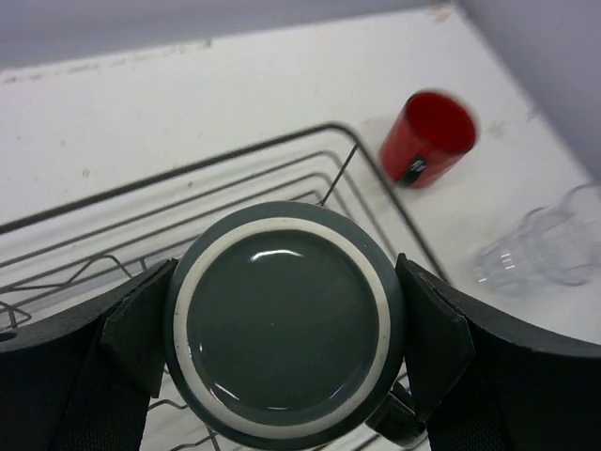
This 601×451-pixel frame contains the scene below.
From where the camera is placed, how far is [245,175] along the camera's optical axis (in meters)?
0.424

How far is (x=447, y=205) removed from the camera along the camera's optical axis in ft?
1.506

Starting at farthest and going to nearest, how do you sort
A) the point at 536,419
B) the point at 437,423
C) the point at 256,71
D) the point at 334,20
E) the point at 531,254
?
the point at 334,20, the point at 256,71, the point at 531,254, the point at 437,423, the point at 536,419

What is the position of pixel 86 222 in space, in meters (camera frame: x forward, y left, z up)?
(0.367, 0.222, 0.006)

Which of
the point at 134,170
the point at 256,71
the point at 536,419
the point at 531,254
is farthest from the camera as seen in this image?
the point at 256,71

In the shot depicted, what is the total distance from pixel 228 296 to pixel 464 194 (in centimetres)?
42.9

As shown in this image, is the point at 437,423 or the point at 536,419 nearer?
the point at 536,419

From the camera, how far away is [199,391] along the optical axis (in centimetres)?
10.9

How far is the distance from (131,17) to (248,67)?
0.156 meters

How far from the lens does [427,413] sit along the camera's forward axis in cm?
11.3

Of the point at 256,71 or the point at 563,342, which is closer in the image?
the point at 563,342

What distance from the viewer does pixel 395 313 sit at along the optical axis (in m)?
0.117

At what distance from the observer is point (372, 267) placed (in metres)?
0.116

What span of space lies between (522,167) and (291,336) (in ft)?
1.706

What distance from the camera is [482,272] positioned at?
16.90 inches

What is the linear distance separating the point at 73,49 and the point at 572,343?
58.4cm

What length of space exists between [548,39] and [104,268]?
710 mm

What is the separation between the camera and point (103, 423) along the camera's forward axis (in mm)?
94

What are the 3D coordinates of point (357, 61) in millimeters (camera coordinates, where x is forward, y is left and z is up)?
(541, -76, 248)

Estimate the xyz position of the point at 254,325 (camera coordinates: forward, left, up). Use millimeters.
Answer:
(115, 16, -30)

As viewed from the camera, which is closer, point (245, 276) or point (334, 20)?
point (245, 276)

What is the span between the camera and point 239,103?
0.465 m

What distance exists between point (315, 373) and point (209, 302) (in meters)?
0.040
